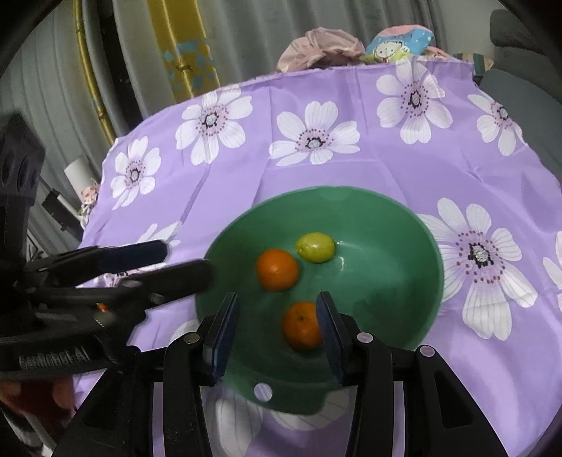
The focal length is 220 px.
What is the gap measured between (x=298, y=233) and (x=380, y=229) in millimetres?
93

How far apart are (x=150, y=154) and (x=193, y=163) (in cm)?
16.9

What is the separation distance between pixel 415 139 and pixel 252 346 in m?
0.571

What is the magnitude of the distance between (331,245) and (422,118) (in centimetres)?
46.3

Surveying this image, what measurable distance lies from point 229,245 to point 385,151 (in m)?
0.442

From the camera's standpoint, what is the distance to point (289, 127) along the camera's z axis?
1.657ft

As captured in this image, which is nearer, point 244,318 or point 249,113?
point 244,318

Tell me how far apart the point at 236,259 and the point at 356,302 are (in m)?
0.129

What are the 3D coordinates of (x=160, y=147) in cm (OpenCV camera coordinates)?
(-35.8, -27.8, 53.7)

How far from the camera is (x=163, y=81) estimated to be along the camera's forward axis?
2.340 feet

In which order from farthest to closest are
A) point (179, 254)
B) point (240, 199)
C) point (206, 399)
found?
point (240, 199) > point (179, 254) > point (206, 399)

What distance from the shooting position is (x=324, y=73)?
0.405 meters

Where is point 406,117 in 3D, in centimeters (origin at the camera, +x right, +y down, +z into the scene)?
(32.0, -31.1, 41.2)

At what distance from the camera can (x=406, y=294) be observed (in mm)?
174

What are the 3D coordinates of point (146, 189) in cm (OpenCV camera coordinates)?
(-40.1, -15.5, 55.3)

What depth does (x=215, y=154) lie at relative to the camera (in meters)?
0.532

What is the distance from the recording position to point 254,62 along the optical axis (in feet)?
2.349

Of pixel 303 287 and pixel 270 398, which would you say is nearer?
pixel 270 398

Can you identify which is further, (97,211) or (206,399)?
(97,211)

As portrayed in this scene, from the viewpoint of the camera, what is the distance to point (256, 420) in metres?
0.130

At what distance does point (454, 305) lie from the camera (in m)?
0.167

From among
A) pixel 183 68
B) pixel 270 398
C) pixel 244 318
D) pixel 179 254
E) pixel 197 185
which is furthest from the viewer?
pixel 183 68

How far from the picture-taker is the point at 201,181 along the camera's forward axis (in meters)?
0.471
